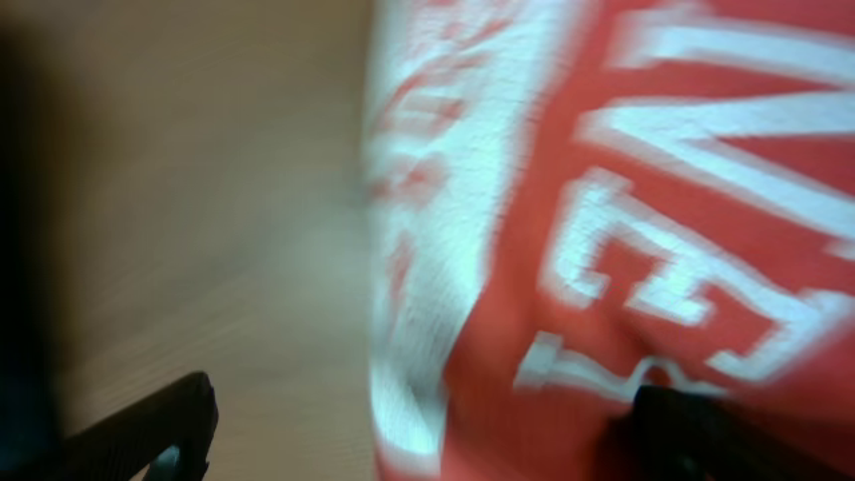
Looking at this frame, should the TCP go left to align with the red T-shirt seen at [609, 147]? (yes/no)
no
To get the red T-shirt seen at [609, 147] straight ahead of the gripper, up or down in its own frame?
up
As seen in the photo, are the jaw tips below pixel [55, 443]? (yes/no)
no
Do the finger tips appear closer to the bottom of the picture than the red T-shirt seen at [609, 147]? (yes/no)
yes
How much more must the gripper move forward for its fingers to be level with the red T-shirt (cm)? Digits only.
3
